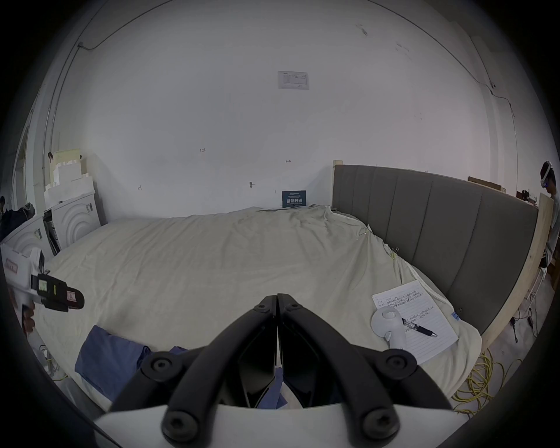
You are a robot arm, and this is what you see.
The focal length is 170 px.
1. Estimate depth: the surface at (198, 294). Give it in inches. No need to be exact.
15in
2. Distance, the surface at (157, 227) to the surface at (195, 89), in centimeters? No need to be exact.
103cm
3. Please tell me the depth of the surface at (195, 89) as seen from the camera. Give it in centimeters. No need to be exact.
85cm
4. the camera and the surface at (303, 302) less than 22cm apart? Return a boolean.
False
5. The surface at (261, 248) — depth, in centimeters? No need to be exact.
61cm
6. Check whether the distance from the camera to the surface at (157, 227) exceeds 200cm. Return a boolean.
False
